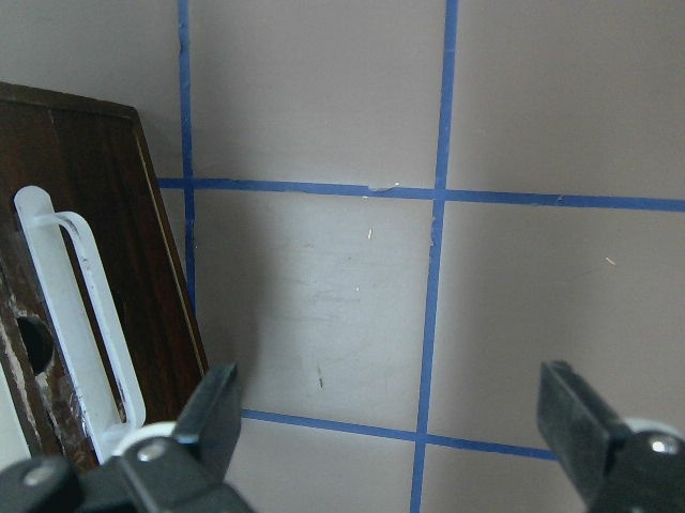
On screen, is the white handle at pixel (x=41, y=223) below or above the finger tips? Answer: Above.
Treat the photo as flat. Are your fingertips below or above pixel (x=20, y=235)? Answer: Below.
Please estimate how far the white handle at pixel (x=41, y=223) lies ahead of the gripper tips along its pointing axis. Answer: 17.3cm.
